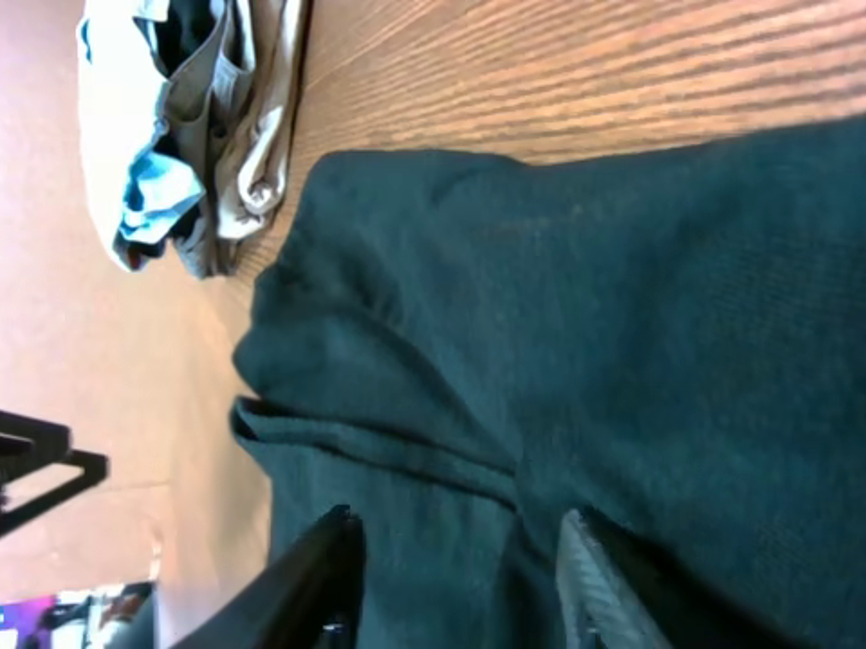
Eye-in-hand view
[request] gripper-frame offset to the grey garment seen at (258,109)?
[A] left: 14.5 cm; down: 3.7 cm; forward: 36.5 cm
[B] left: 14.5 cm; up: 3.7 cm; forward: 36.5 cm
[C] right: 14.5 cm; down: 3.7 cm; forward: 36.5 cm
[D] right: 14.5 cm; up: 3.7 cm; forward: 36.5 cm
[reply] B
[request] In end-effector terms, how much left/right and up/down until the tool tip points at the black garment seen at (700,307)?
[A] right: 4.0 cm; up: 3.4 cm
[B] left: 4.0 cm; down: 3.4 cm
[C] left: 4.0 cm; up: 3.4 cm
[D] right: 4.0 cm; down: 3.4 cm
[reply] A
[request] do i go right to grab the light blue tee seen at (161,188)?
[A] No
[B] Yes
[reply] A
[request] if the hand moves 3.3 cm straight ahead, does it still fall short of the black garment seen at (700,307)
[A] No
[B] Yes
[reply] A
